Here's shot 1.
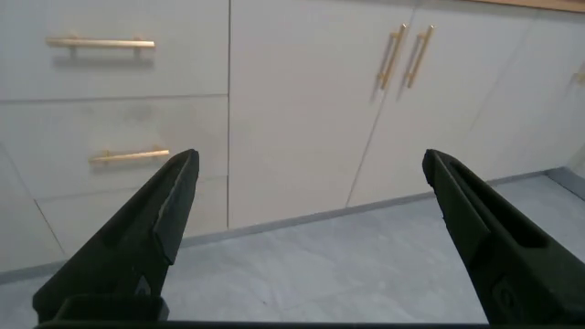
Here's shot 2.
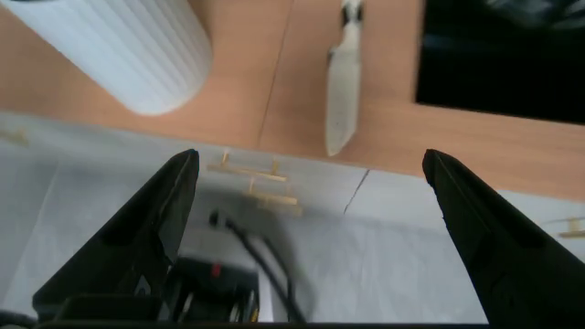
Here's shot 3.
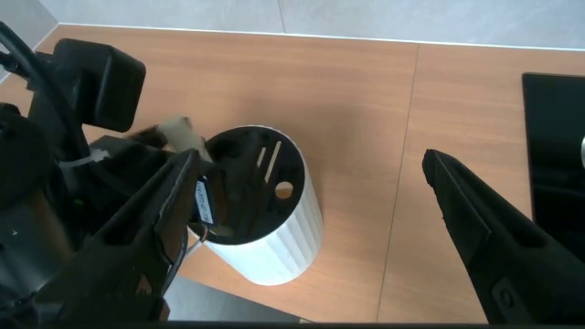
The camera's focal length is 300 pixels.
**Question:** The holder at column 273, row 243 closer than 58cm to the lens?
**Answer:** yep

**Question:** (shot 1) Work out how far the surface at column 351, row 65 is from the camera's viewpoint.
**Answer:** 68.3cm

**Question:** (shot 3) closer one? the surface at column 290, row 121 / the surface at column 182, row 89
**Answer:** the surface at column 290, row 121

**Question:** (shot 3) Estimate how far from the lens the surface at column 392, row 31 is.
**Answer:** 65.5cm

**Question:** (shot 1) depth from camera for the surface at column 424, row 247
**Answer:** 109.5cm

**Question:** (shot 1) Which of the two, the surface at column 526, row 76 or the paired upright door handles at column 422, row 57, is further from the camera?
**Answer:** the surface at column 526, row 76

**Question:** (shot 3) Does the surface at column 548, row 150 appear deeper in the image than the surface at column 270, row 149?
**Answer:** yep

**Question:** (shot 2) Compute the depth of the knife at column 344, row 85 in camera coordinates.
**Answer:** 41.9cm

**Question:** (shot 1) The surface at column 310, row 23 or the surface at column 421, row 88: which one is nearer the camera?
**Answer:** the surface at column 310, row 23

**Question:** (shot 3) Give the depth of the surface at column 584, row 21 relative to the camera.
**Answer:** 54.1cm

